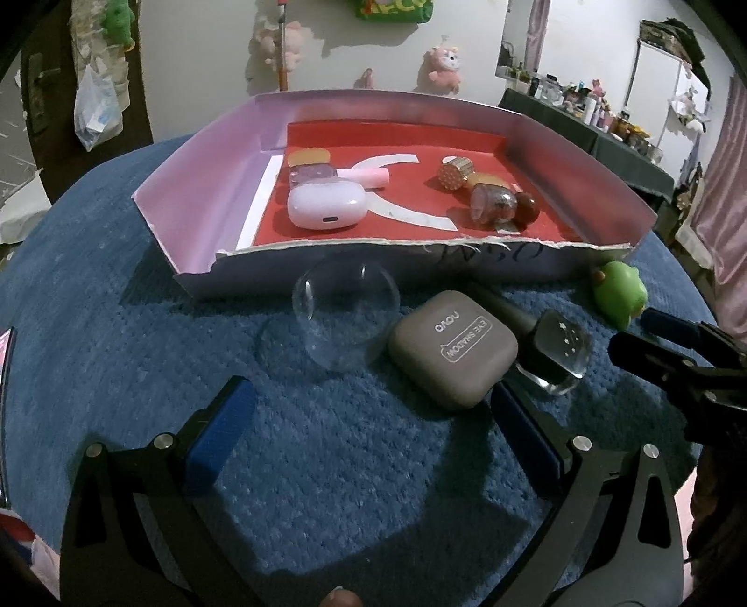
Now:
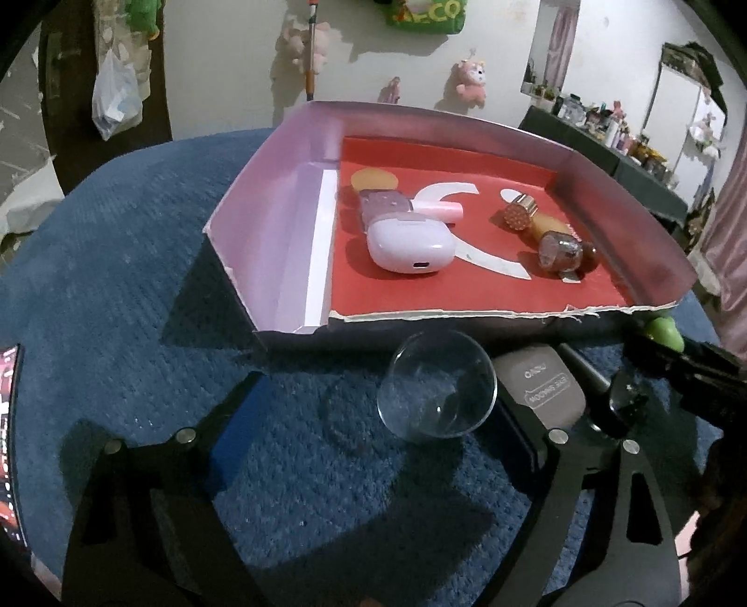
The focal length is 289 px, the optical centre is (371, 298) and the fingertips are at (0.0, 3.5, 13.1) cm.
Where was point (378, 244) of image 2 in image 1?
[293, 206]
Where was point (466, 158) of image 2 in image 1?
[409, 132]
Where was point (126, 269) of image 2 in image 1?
[101, 254]
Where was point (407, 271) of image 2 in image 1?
[320, 227]
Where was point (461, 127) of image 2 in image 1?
[404, 103]
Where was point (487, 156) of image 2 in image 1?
[432, 127]
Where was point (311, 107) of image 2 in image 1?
[259, 98]
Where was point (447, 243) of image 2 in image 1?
[361, 199]
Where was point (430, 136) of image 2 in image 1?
[373, 114]
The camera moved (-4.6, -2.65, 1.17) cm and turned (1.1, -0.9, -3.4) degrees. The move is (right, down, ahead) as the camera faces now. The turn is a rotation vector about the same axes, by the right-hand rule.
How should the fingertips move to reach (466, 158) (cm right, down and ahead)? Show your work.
Same point in image 1: (409, 132)
Lens distortion: too large to triangulate
Depth by eye ~ 26.8 cm
Right of the camera ~ 10.0 cm
Down from the camera ~ -14.7 cm
Offset = (right, down, depth) - fingertips = (10.0, -14.7, 26.8) - (0.0, 3.5, 13.1) = (10.0, -18.2, 13.7) cm
Between the fingers? no
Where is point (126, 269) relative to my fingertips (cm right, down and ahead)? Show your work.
Same point in image 1: (101, 254)
Lens distortion: too large to triangulate
Depth by eye ~ 15.2 cm
Right of the camera ~ -17.7 cm
Down from the camera ~ -2.1 cm
Offset = (right, down, depth) - fingertips = (-17.7, -2.1, 15.2) - (0.0, 3.5, 13.1) = (-17.7, -5.6, 2.1) cm
Between the fingers? no
